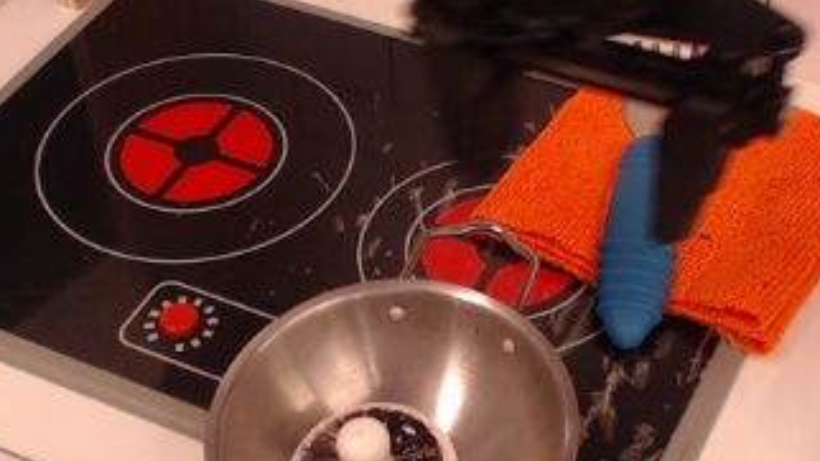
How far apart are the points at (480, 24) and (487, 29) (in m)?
0.003
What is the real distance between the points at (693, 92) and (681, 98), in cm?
0.5
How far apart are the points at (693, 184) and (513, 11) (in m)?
0.06
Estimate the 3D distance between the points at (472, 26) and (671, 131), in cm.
5.7
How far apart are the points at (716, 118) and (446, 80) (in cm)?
7.2
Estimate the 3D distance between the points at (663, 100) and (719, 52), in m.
0.02
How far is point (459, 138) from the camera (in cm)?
41.0
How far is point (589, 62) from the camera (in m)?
0.38
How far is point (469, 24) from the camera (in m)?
0.39
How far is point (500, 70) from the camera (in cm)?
41.2
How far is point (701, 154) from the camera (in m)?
0.38
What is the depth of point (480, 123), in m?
0.41
